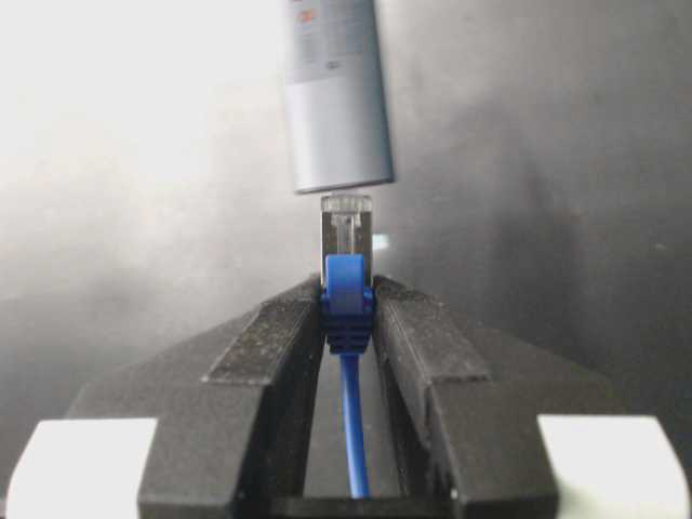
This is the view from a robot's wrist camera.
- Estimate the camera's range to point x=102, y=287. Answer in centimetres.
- Point x=102, y=287 sits about 25.2 cm away.
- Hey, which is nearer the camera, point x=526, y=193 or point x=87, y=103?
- Point x=526, y=193 is the nearer one.
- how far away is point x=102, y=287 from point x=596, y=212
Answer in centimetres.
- Approximately 17.3 cm.
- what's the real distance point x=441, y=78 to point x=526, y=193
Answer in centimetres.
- Close to 5.3 cm.
